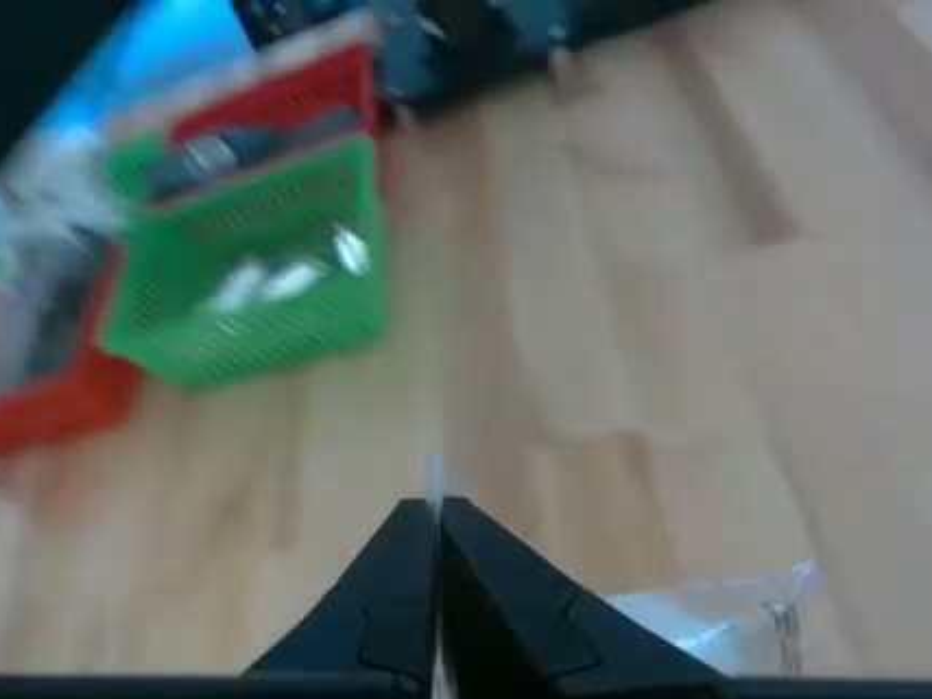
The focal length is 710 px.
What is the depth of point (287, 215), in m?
0.421
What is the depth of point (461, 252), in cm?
38.8
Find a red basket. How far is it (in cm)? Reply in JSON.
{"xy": [75, 403], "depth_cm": 38.7}
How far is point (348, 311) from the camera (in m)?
0.347
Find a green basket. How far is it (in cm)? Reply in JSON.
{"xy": [269, 215], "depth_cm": 42.2}
